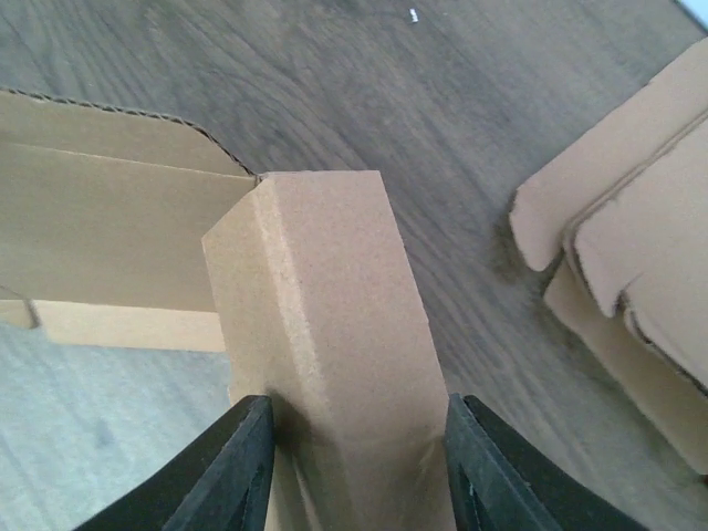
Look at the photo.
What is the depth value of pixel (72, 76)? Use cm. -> 32.1
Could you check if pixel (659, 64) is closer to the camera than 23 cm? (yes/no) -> no
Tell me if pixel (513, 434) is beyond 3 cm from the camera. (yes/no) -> yes
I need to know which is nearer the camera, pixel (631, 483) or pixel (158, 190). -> pixel (158, 190)
